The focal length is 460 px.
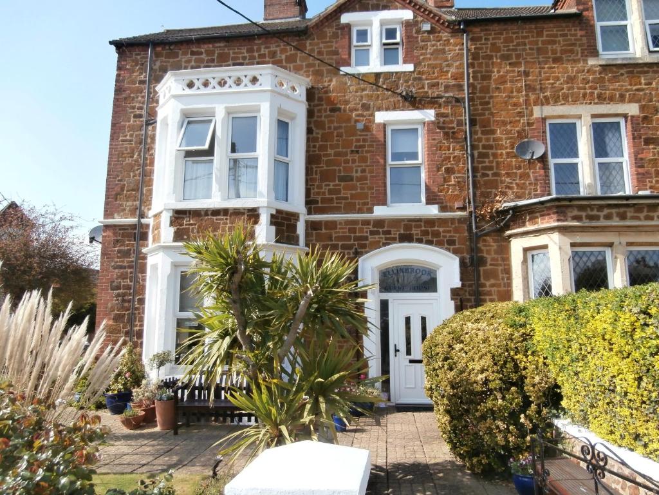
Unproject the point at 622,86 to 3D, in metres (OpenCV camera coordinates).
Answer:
(6.29, -3.46, 9.79)

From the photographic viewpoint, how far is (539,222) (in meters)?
8.65

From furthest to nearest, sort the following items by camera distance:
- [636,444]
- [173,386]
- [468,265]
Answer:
1. [468,265]
2. [173,386]
3. [636,444]

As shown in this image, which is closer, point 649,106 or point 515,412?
point 515,412

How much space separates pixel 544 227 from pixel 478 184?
1732 mm

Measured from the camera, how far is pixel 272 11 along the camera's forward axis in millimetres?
12688

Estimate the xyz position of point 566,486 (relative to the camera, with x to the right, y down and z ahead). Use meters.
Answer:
(1.99, 2.01, 3.84)

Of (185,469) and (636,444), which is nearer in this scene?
(636,444)

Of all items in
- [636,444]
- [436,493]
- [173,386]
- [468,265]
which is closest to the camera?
[636,444]

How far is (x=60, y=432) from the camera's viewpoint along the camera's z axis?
3.54 m

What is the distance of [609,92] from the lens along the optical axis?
9.78 metres

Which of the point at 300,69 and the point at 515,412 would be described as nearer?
the point at 515,412

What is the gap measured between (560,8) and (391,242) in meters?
6.99

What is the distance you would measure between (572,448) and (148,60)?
11321 mm

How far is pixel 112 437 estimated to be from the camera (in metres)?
7.02

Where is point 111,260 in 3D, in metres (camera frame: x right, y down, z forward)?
(-4.81, 0.29, 10.05)

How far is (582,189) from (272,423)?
8250mm

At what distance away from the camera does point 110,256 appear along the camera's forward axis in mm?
10062

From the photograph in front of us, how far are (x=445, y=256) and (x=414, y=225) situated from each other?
2.97 feet

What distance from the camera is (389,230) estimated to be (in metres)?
9.62

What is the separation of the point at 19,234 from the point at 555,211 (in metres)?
14.0

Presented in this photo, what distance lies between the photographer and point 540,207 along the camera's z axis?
8656mm

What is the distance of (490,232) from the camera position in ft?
30.9
